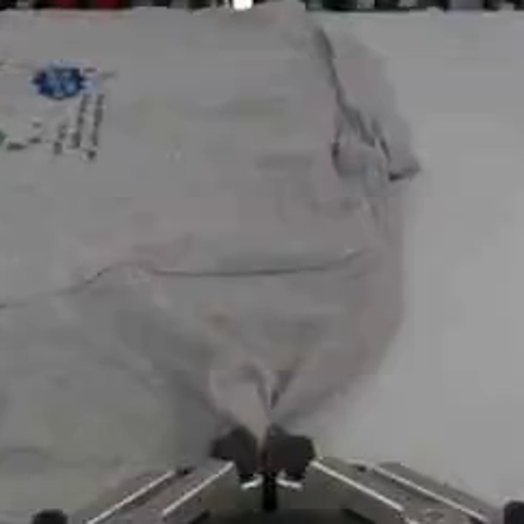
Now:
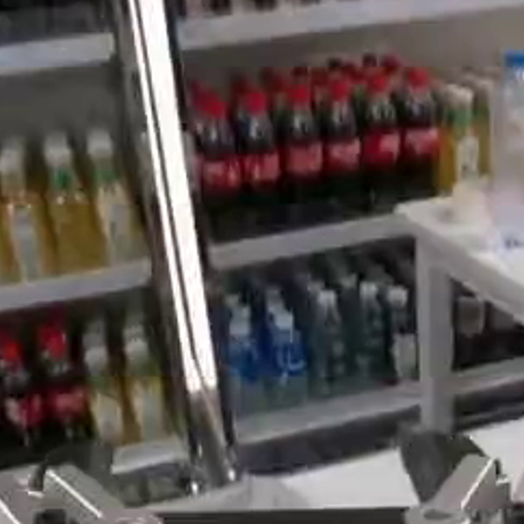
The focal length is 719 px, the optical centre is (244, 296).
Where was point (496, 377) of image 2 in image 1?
hidden
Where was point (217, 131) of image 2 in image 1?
out of view
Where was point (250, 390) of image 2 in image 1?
hidden
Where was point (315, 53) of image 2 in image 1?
out of view
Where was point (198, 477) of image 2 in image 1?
hidden
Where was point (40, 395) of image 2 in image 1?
hidden
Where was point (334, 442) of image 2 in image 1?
hidden
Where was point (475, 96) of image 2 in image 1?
out of view
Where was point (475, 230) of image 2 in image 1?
out of view
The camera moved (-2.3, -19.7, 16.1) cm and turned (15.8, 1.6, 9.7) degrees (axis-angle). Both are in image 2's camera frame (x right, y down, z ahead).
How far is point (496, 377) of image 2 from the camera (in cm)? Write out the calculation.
Same point in image 1: hidden, so can't triangulate
Estimated depth ≈ 134.3 cm
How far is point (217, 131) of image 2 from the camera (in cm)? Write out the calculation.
Same point in image 1: out of view, so can't triangulate
Estimated depth ≈ 115.7 cm
